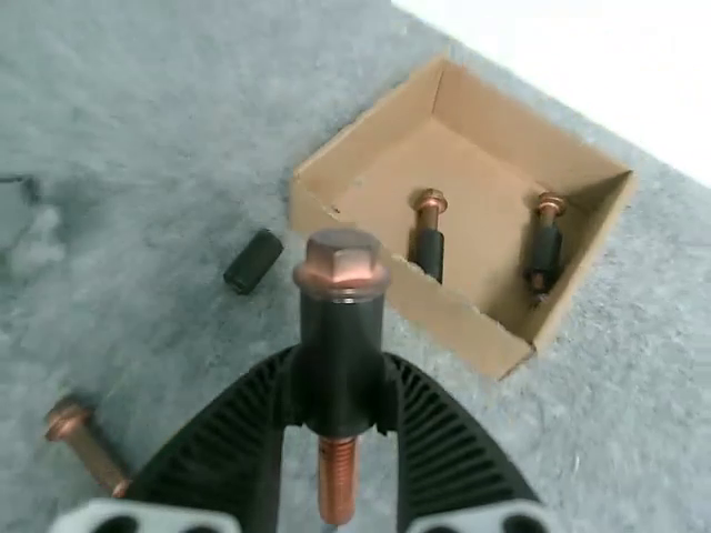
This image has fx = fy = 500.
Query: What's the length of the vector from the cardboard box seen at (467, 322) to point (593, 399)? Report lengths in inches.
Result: I'd say 3.6 inches.
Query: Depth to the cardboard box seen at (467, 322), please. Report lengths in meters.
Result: About 0.247 meters.
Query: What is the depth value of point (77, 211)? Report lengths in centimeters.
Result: It's about 28.8 centimeters away.
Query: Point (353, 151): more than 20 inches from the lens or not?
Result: Nope.
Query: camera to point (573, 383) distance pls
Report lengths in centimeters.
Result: Point (573, 383) sits about 27.8 centimeters away.
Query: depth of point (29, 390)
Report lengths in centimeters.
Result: Roughly 23.4 centimeters from the viewpoint.
